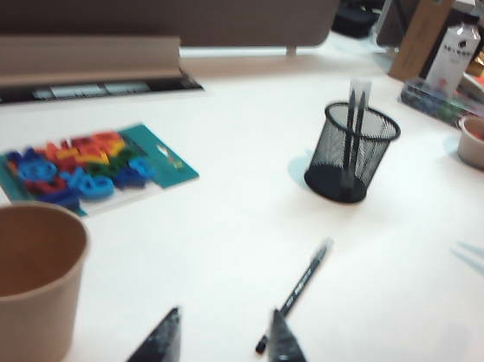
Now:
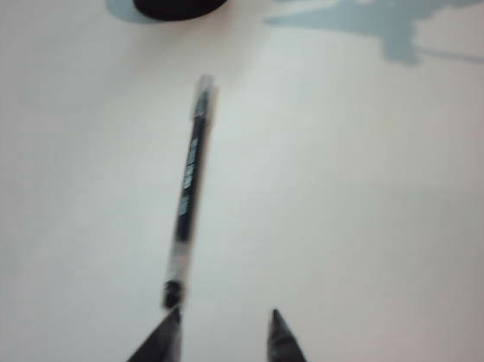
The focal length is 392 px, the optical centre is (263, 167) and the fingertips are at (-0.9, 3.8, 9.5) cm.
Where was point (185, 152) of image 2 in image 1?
[301, 274]
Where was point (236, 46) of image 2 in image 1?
[353, 232]
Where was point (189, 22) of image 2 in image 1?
[331, 203]
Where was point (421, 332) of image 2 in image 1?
out of view
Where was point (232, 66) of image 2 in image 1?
[346, 241]
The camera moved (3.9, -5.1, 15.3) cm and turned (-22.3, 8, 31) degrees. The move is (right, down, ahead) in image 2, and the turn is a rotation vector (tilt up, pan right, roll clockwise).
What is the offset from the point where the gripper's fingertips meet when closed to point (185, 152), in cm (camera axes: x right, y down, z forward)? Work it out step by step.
In image 1: (301, 274)
Lens distortion: small
Without the rotation = (301, 274) rotated by (22.3, -8, -31) degrees = (256, 106)
Parallax in x = 256 − 185 = 71 px
Pixels from centre = 256 − 263 = -7 px
Depth = (focal length × move right − pixels from centre × move ahead) / parallax = (392 × 3.9 − (-7) × 15.3) / 71 = (1528.8 − (-107.1)) / 71 = 1635.9 / 71 = 23.0 cm
Right of the camera = (x − centre x) × depth / focal length = (185 − 263) × 23.0 / 392 = -4.6 cm
Down from the camera = (y − centre y) × depth / focal length = (152 − 167) × 23.0 / 392 = -0.9 cm
From the fingertips = (right, down, depth) − fingertips = (-4.6, -0.9, 23.0) − (-0.9, 3.8, 9.5) = (-3.7, -4.7, 13.5) cm
Would the fingertips close on that exact spot? no
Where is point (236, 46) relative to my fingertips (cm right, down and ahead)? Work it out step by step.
In image 1: (353, 232)
Lens distortion: small
Without the rotation = (353, 232) rotated by (22.3, -8, -31) degrees = (280, 43)
Parallax in x = 280 − 236 = 44 px
Pixels from centre = 280 − 263 = 17 px
Depth = (focal length × move right − pixels from centre × move ahead) / parallax = (392 × 3.9 − 17 × 15.3) / 44 = (1528.8 − 260.1) / 44 = 1268.7 / 44 = 28.8 cm
Right of the camera = (x − centre x) × depth / focal length = (236 − 263) × 28.8 / 392 = -2.0 cm
Down from the camera = (y − centre y) × depth / focal length = (46 − 167) × 28.8 / 392 = -8.9 cm
From the fingertips = (right, down, depth) − fingertips = (-2.0, -8.9, 28.8) − (-0.9, 3.8, 9.5) = (-1.1, -12.7, 19.3) cm
Would the fingertips close on that exact spot? no
